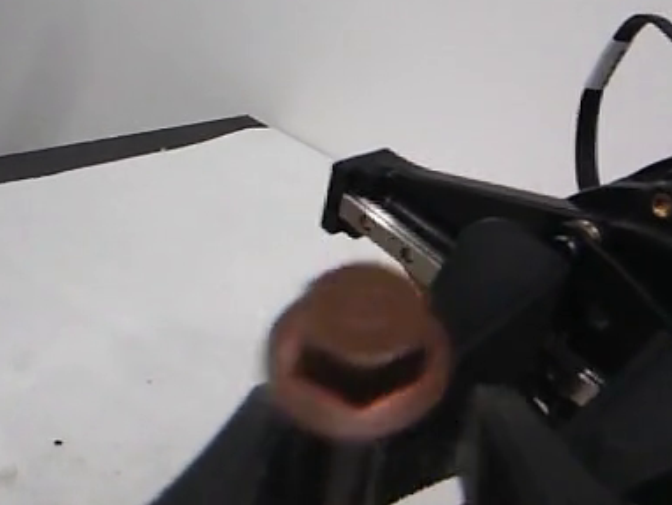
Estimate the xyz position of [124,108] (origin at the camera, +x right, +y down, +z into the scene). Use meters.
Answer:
(-0.253, -0.173, 1.045)

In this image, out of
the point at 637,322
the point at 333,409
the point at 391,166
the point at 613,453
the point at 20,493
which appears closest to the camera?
the point at 333,409

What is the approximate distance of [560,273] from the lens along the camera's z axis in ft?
0.526

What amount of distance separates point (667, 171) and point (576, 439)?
76mm

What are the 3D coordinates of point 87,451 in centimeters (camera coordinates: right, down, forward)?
(-12.0, 9.6, 43.3)

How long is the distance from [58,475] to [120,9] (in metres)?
0.713

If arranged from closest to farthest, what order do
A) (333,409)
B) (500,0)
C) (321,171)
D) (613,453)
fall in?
(333,409) < (613,453) < (500,0) < (321,171)

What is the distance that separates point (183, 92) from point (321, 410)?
932 mm

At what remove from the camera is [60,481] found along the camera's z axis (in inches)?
16.24

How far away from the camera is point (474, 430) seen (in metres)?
0.110

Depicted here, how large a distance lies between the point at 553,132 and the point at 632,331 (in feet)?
1.910

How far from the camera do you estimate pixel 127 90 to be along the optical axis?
103.3cm

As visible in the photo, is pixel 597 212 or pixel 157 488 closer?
pixel 597 212

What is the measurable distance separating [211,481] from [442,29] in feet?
2.358

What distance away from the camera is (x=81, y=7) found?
1038 mm

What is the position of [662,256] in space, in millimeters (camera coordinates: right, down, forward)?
(62, 1, 164)

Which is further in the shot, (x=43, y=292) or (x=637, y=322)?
(x=43, y=292)

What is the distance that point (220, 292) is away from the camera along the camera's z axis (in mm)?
591

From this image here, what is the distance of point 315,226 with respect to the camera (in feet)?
2.376

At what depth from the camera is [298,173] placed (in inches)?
32.11

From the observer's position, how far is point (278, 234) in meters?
0.692

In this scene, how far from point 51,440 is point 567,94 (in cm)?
48.1
